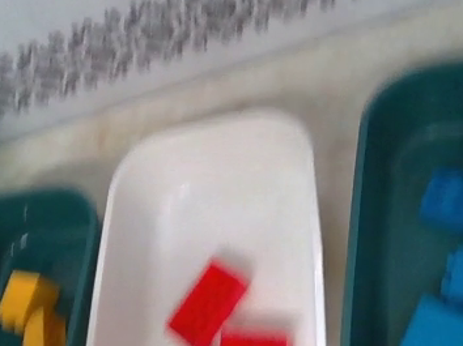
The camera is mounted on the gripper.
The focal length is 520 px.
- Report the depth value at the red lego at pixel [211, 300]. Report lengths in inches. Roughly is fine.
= 15
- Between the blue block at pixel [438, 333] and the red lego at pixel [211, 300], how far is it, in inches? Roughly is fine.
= 6
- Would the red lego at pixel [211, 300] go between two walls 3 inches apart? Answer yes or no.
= Yes.
